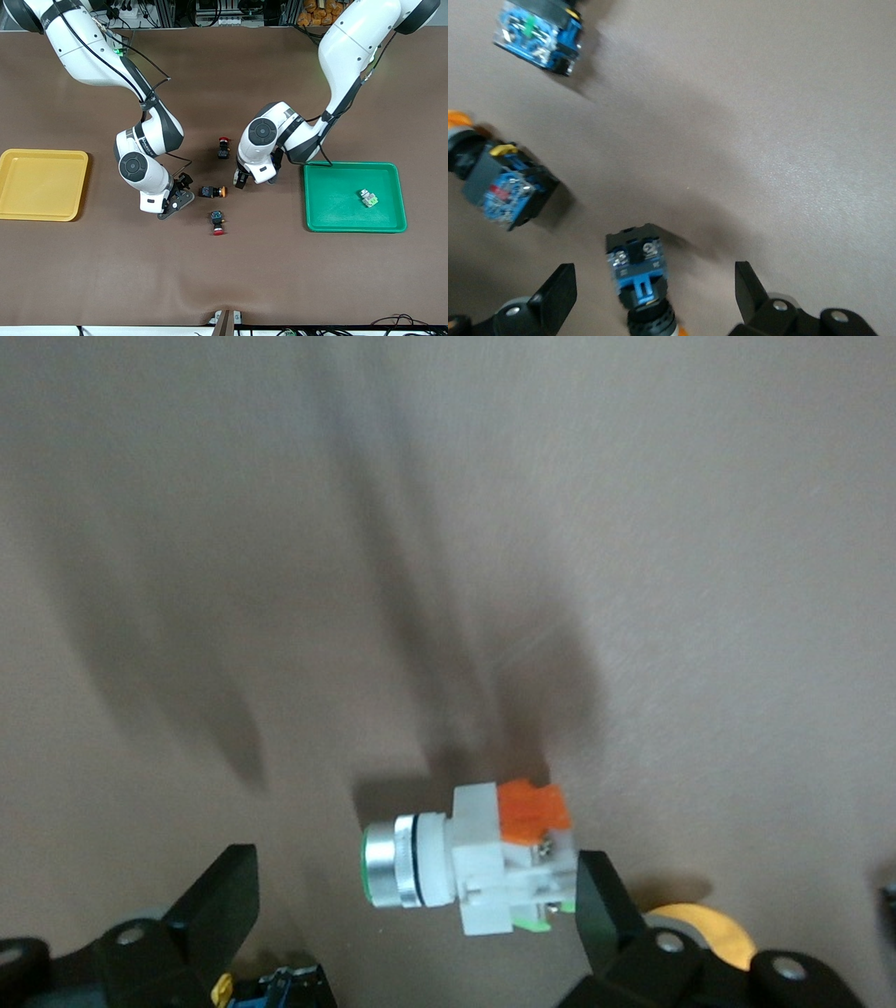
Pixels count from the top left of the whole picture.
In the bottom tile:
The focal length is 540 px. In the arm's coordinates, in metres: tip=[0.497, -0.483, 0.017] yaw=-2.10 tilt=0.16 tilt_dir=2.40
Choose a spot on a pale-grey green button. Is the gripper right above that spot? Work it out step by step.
Pale-grey green button: at (468, 857)
Spot straight below the gripper: (418, 883)
Offset right in the image ≈ 0.015 m
Offset up in the image ≈ 0.017 m
Image right, in the arm's axes = (cos(yaw), sin(yaw)) = (cos(-2.10), sin(-2.10)) = (-0.505, -0.863)
Image up, in the arm's axes = (-sin(yaw), cos(yaw)) = (0.863, -0.505)
Move = offset right × image right + offset up × image up = 0.015 × (-0.505, -0.863) + 0.017 × (0.863, -0.505) = (0.007, -0.022) m
New position = tip + move = (0.497, -0.483) + (0.007, -0.022) = (0.504, -0.505) m
Distance to move = √(0.007² + (-0.022)²) = 0.023 m
Lined up (within 0.02 m)? 0.023 ≥ 0.02, so no
